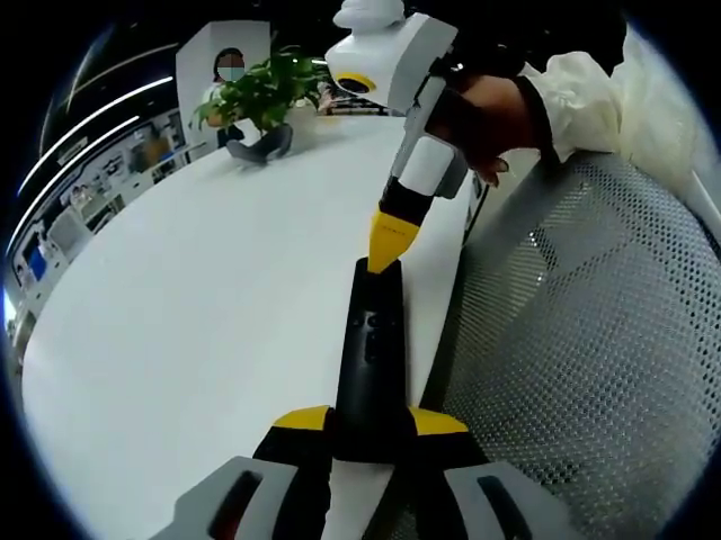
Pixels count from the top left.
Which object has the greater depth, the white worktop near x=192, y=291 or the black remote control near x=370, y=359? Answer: The white worktop.
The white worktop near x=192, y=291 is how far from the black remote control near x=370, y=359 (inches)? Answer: 7.8 inches.
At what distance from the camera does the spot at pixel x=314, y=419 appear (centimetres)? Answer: 8.7 centimetres.
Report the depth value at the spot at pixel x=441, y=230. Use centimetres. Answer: 25.4 centimetres.
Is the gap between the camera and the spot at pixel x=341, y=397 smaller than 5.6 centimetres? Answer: No.
